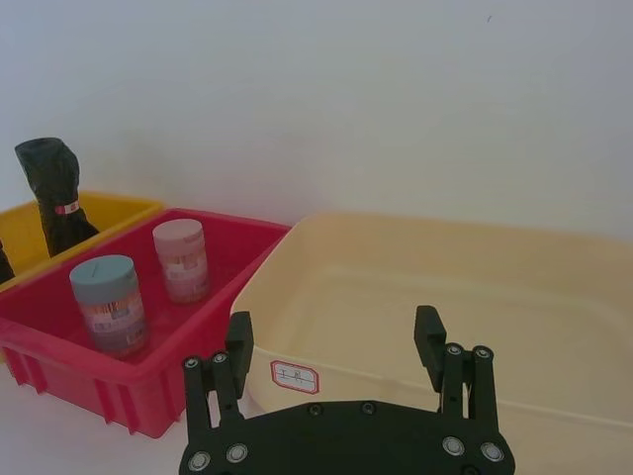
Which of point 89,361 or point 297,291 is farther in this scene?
point 297,291

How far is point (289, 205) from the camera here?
488 mm

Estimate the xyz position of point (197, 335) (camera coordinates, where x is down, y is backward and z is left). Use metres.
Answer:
(0.072, -0.285, 0.089)

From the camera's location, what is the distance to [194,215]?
1.564ft

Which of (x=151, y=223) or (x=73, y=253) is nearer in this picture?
(x=73, y=253)

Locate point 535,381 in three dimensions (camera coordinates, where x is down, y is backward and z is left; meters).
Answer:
(0.120, -0.321, -0.181)

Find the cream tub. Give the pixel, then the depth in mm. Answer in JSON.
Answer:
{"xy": [555, 296], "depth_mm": 413}

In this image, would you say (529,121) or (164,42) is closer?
(529,121)

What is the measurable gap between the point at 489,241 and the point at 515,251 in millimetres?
29

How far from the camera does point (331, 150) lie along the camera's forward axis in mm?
437

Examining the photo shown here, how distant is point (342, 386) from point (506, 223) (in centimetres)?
27.3

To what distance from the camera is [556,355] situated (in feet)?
1.12

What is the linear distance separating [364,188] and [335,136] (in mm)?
67

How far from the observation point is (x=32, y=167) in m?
0.41

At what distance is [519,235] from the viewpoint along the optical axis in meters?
0.41

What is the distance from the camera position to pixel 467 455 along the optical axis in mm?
98

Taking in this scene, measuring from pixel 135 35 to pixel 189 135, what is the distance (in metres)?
0.12

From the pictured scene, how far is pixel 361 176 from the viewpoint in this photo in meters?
0.44
